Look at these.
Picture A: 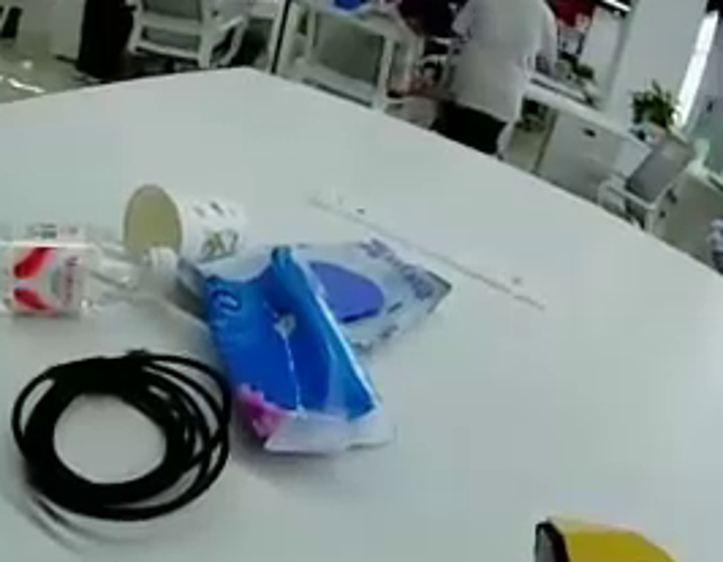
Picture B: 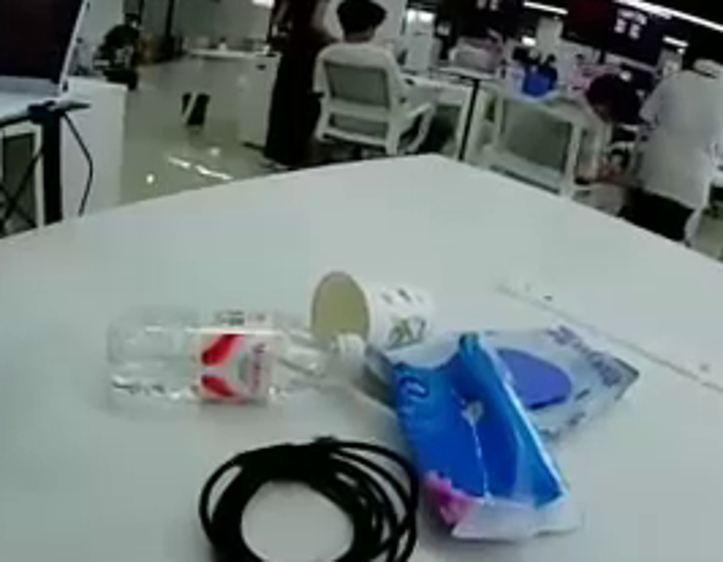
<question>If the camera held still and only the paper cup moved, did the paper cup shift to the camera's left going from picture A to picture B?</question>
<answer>no</answer>
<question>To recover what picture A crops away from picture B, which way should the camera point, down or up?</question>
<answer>up</answer>
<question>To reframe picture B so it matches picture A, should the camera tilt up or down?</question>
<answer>down</answer>
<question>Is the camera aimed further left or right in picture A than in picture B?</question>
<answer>right</answer>
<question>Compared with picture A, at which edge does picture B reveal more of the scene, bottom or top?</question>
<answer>top</answer>
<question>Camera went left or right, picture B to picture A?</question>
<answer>right</answer>
